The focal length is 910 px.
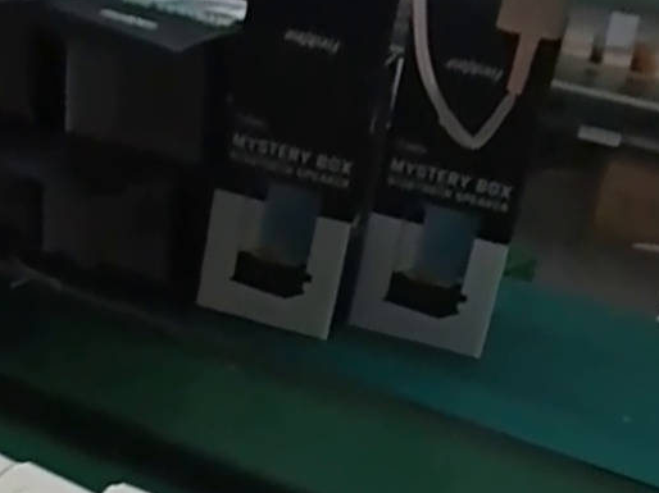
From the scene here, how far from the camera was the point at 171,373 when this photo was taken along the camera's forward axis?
2.891ft

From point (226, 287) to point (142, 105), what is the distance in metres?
0.20

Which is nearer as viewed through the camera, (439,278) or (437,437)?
(437,437)

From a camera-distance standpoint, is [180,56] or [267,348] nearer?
[180,56]

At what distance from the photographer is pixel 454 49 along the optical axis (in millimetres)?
825

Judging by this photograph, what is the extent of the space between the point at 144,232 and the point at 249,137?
0.14 meters

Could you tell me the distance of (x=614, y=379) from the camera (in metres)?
0.95

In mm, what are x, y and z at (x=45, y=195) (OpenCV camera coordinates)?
(-255, -46, 809)

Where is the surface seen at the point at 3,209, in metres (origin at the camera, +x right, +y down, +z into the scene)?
(-0.349, -0.040, 0.963)

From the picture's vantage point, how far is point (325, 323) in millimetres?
928

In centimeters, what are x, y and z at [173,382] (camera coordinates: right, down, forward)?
(-15.1, 13.1, 87.1)

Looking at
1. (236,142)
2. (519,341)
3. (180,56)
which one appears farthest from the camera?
(519,341)

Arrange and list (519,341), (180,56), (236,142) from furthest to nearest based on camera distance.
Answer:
(519,341)
(236,142)
(180,56)

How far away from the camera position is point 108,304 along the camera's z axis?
0.95m

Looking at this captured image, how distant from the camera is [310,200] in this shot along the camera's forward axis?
0.85 meters

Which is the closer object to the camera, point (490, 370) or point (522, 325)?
point (490, 370)

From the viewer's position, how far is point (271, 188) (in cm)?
88.2

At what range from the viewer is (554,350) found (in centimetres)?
99.2

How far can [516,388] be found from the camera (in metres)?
0.89

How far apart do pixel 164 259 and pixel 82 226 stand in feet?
0.35

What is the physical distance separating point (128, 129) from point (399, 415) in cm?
38.1

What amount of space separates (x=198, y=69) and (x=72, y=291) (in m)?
0.28

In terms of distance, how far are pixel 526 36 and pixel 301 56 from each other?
0.41 meters
